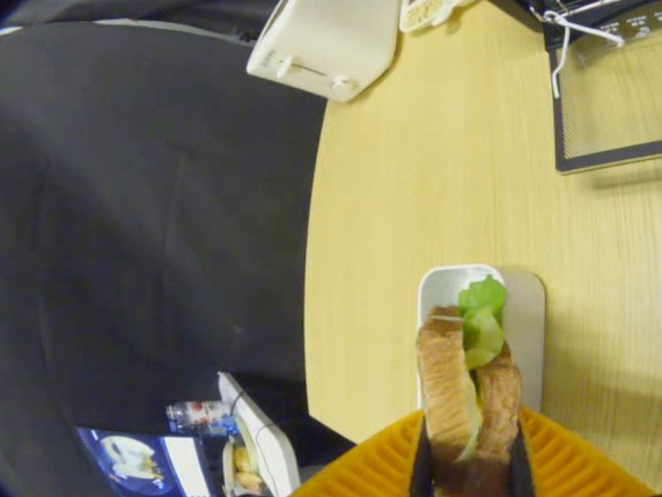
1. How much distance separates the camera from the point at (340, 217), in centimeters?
About 46.5 cm.
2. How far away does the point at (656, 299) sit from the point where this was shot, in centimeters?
About 13.6 cm.
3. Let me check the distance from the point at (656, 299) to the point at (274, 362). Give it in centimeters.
About 96.3 cm.
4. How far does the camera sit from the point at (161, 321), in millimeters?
About 867 mm.
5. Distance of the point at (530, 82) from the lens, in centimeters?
About 23.8 cm.
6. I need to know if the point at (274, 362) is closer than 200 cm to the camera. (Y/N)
Y.
